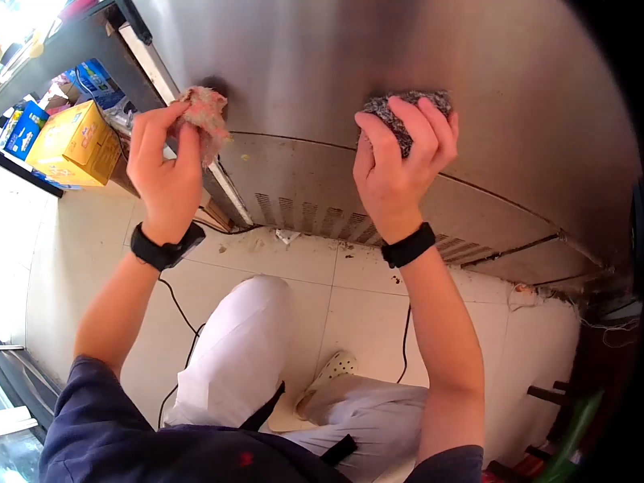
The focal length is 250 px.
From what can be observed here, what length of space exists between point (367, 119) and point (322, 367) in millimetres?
699

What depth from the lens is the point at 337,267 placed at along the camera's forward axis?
0.766 metres

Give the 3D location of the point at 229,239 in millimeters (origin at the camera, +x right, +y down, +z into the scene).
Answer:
(-296, -6, 760)

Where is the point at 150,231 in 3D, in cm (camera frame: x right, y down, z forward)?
(-17.8, -1.1, 21.4)

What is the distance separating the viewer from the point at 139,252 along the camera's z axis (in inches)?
8.24

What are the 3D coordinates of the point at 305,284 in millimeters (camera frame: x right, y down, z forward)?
(-49, 132, 756)

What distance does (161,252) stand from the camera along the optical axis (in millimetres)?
217

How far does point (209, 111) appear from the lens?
0.614ft

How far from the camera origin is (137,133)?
0.157 m

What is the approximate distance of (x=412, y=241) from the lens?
0.890 feet

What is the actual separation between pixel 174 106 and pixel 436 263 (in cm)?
31.6

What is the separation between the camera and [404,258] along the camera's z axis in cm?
27.2

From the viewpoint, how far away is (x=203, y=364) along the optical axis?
0.366m

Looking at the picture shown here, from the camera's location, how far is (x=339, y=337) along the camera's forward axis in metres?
0.722

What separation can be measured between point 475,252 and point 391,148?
1.681 ft
